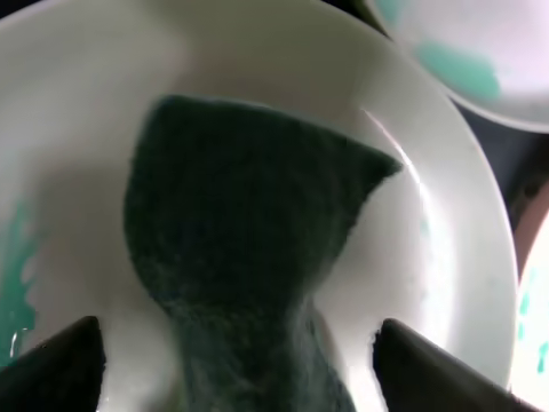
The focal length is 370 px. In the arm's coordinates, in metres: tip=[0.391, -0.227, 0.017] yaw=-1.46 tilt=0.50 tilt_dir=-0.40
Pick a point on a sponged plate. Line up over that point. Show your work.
Sponged plate: at (6, 131)
Spot straight below the gripper: (236, 338)
Gap right in the picture ≈ -0.055 m
Gap up in the picture ≈ 0.051 m
Picture right, in the arm's axes = (cos(yaw), sin(yaw)) = (cos(-1.46), sin(-1.46)) = (0.111, -0.994)
Picture up, in the arm's axes = (-sin(yaw), cos(yaw)) = (0.994, 0.111)
Move = gap right · picture right + gap up · picture up = -0.055 · (0.111, -0.994) + 0.051 · (0.994, 0.111) = (0.045, 0.060) m
New position = tip + move = (0.391, -0.227) + (0.045, 0.060) = (0.436, -0.167) m
Length of the move = √(0.045² + 0.060²) = 0.075 m
Lined up to begin with (within 0.02 m)? 0.075 ≥ 0.02, so no
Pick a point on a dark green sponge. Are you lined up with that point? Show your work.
Dark green sponge: at (222, 246)
Spot straight below the gripper: (236, 338)
Gap right in the picture ≈ -0.006 m
Gap up in the picture ≈ 0.025 m
Picture right, in the arm's axes = (cos(yaw), sin(yaw)) = (cos(-1.46), sin(-1.46)) = (0.111, -0.994)
Picture up, in the arm's axes = (-sin(yaw), cos(yaw)) = (0.994, 0.111)
Move = gap right · picture right + gap up · picture up = -0.006 · (0.111, -0.994) + 0.025 · (0.994, 0.111) = (0.024, 0.009) m
New position = tip + move = (0.391, -0.227) + (0.024, 0.009) = (0.415, -0.218) m
Length of the move = √(0.024² + 0.009²) = 0.026 m
Lined up (within 0.02 m)? 0.026 ≥ 0.02, so no
